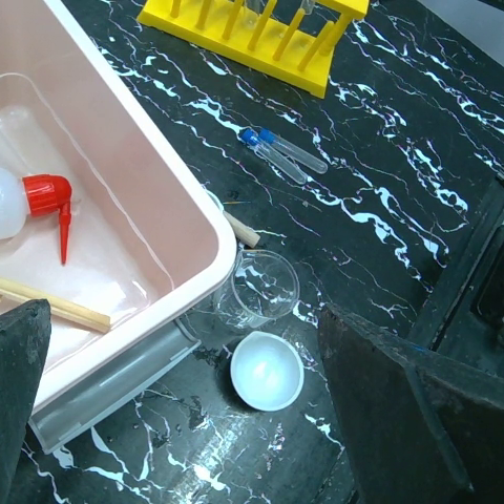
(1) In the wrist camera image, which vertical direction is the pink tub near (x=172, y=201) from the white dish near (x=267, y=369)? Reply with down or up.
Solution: up
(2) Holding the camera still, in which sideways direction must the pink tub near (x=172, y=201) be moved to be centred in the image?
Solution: right
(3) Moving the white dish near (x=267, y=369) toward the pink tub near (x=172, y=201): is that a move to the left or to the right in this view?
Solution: left
